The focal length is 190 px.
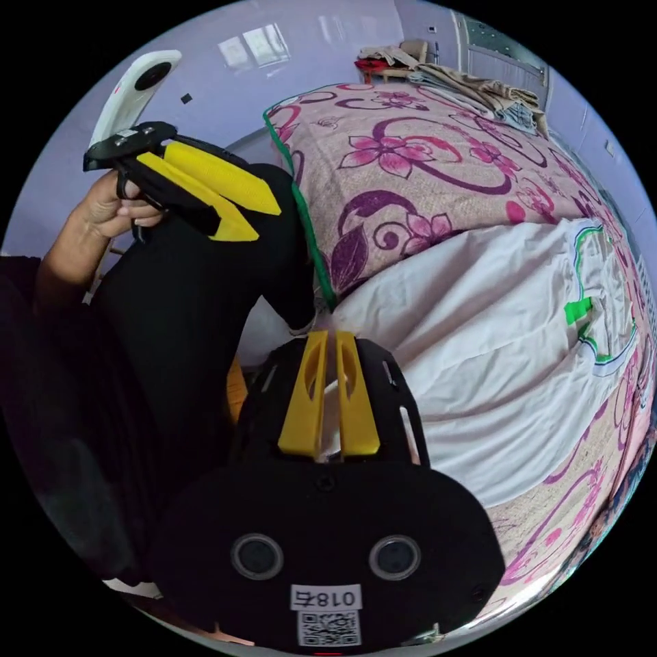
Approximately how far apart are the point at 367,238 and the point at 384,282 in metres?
0.067

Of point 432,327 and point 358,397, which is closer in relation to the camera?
point 358,397

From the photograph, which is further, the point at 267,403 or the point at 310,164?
the point at 310,164

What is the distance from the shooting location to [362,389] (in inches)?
3.17

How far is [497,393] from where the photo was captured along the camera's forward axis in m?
0.137

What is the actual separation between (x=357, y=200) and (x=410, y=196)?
0.070 metres

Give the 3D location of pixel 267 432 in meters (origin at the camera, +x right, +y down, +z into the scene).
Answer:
(-0.023, 0.035, 0.063)

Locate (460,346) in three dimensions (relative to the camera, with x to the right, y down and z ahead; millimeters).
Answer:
(111, 9, 144)

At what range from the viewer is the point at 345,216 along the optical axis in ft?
0.737

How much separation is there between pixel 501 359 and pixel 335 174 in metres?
0.324

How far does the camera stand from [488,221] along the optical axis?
0.561 feet

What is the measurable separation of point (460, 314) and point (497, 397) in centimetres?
8.8

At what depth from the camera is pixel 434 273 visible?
168mm

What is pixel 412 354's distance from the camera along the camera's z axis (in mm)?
159

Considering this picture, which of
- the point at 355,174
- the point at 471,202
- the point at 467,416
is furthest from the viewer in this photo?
the point at 355,174

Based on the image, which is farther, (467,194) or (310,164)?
(310,164)

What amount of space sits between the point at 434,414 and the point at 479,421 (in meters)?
0.047

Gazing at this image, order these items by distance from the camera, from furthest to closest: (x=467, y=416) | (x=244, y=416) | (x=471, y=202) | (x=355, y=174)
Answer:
1. (x=355, y=174)
2. (x=471, y=202)
3. (x=467, y=416)
4. (x=244, y=416)

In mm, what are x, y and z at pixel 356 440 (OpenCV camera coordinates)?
(9, 36, 62)

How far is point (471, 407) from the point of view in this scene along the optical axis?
5.68 inches

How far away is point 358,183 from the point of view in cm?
21.6

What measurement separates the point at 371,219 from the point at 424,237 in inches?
2.67

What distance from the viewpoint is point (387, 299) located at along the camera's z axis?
18.5cm
